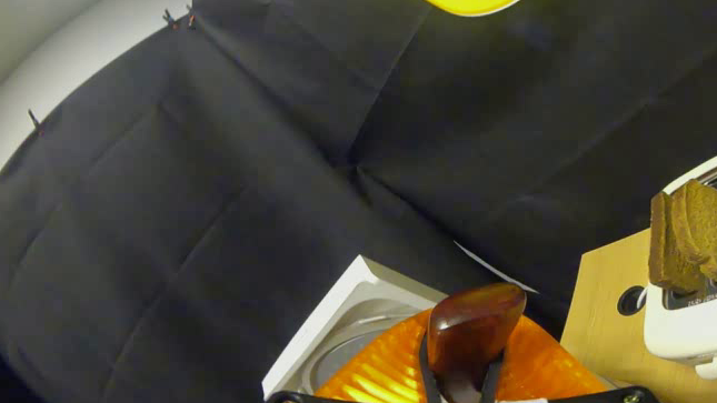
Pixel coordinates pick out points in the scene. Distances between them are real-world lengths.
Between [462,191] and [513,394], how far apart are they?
623 mm

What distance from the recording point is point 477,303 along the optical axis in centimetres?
9.5

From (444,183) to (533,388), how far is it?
0.630 metres

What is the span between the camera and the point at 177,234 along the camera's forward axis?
79.0cm

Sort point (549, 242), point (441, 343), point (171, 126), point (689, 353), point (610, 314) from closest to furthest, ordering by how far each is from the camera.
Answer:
1. point (441, 343)
2. point (689, 353)
3. point (610, 314)
4. point (549, 242)
5. point (171, 126)

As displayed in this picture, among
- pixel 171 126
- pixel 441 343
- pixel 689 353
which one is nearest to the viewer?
pixel 441 343

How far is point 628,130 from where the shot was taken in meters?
0.412

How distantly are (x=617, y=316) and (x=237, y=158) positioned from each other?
2.791 ft

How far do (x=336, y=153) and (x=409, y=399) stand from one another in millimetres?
742

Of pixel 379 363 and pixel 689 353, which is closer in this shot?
pixel 379 363

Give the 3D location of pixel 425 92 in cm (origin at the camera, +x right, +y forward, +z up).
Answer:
(11.1, 58.6, 21.4)

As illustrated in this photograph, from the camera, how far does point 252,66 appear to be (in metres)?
0.784

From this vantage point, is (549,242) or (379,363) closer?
(379,363)

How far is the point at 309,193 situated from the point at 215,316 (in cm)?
41.4

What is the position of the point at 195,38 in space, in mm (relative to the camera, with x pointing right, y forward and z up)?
(-493, 829, 475)

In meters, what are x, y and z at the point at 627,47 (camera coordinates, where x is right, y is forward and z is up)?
(0.350, 0.334, 0.232)

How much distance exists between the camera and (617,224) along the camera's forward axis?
1.729ft

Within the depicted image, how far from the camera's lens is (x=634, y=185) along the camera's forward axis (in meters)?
0.460

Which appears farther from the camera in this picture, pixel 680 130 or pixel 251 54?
pixel 251 54

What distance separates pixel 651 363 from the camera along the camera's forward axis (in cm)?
32.1

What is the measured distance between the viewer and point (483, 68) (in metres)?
0.494

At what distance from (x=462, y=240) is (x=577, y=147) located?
0.356 metres

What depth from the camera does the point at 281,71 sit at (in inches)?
29.19
